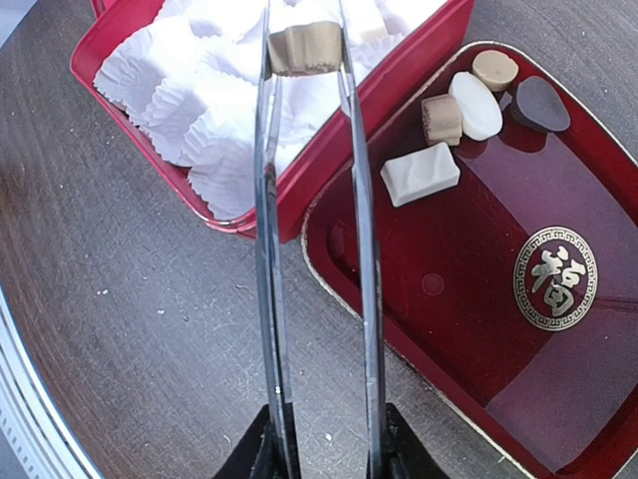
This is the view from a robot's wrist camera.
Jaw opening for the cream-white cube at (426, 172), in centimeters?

Approximately 2.1 centimeters

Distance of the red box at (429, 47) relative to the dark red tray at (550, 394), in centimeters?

Approximately 19.0 centimeters

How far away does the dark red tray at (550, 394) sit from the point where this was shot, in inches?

Approximately 5.6 inches

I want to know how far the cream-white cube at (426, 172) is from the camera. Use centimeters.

Approximately 15.3 centimeters

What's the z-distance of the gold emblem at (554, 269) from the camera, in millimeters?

Approximately 150 millimeters

